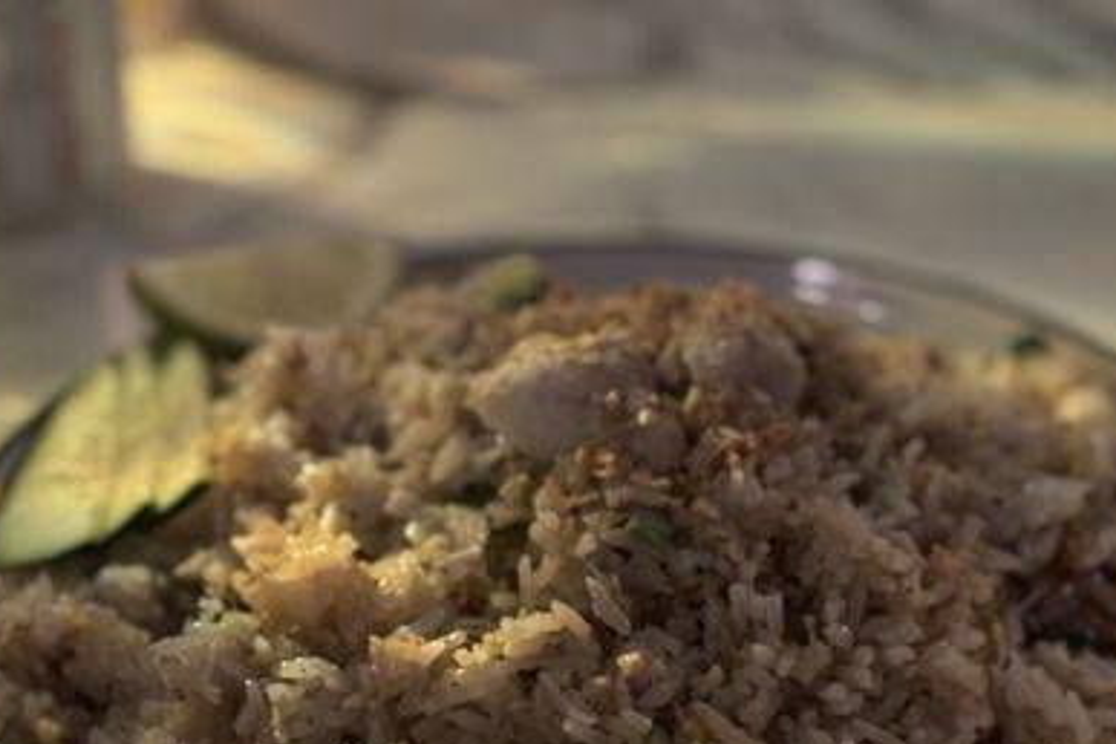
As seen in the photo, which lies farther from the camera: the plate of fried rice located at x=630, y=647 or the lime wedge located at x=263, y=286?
The lime wedge, I'd say.
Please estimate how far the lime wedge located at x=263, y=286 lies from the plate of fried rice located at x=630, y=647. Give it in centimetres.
Best guess: 20.5 centimetres.
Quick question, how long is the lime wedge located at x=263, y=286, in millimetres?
Estimated 60 millimetres.
